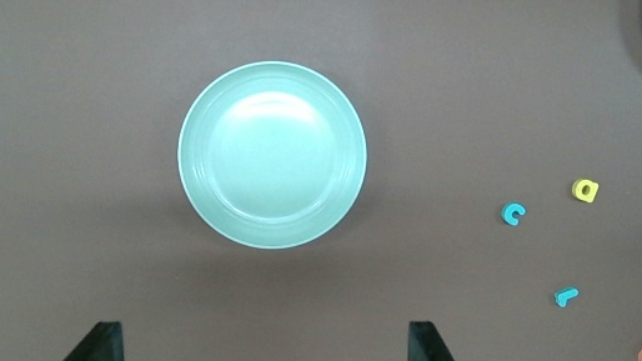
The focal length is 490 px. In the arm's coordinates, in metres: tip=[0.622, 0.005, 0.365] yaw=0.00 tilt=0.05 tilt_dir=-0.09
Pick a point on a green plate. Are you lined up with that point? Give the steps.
Green plate: at (272, 154)
Where the gripper would land: (272, 175)
Offset right in the image ≈ 0.002 m
Offset up in the image ≈ 0.024 m
Image right, in the arm's axes = (cos(yaw), sin(yaw)) = (cos(0.00), sin(0.00)) = (1.000, 0.000)
Image up, in the arm's axes = (-sin(yaw), cos(yaw)) = (0.000, 1.000)
Move = offset right × image right + offset up × image up = 0.002 × (1.000, 0.000) + 0.024 × (0.000, 1.000) = (0.002, 0.024) m
Target = tip + move = (0.622, 0.005) + (0.002, 0.024) = (0.624, 0.029) m
Length of the move = √(0.002² + 0.024²) = 0.024 m
Lined up (within 0.02 m)? 0.024 ≥ 0.02, so no
